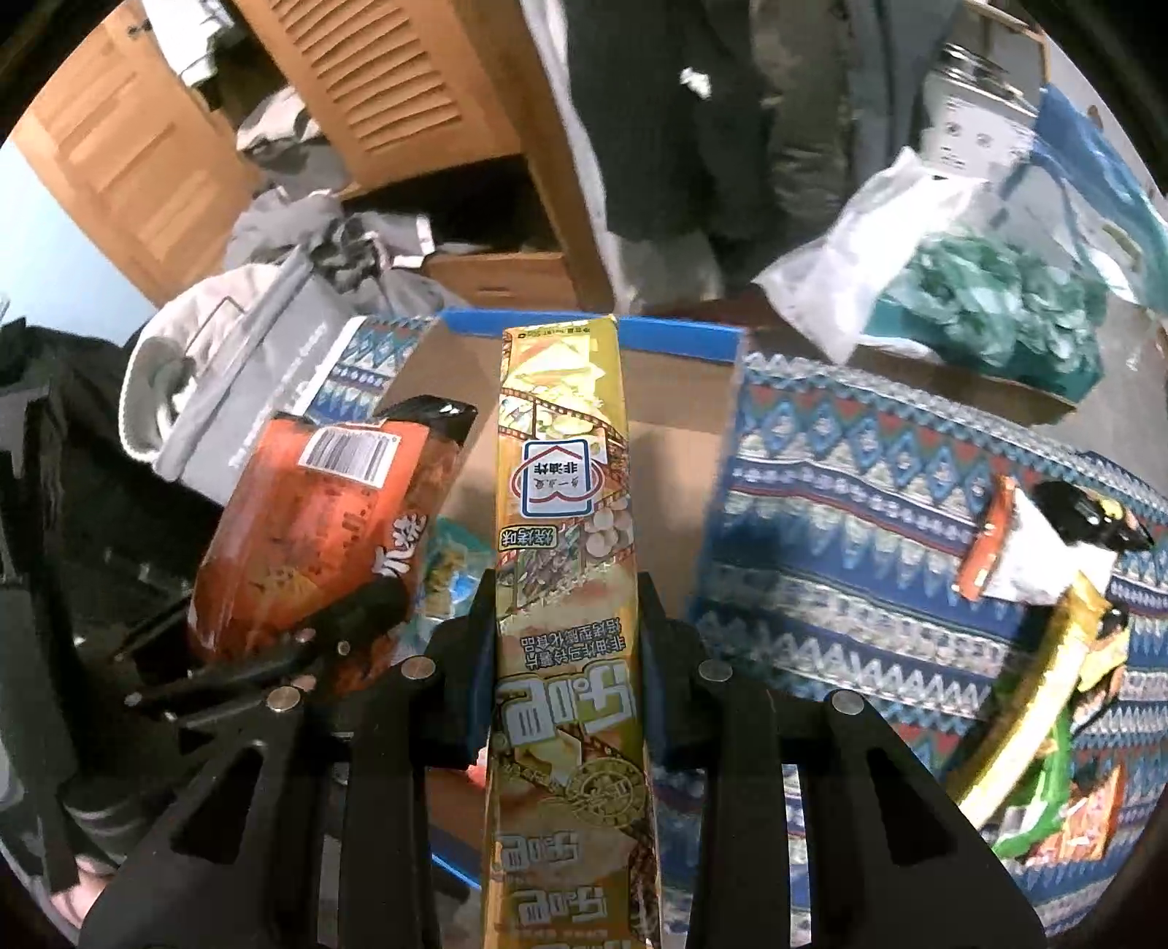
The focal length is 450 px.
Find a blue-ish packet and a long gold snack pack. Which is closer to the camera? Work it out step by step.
Blue-ish packet: at (453, 562), depth ~ 31.9 cm
Long gold snack pack: at (566, 540), depth ~ 10.7 cm
Comparison: 10.7 < 31.9
Closer to the camera: long gold snack pack
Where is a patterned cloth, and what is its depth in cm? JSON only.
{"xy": [876, 511], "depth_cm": 25.0}
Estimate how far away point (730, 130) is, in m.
0.358
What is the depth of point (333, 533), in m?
0.136
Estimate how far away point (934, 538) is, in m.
0.232
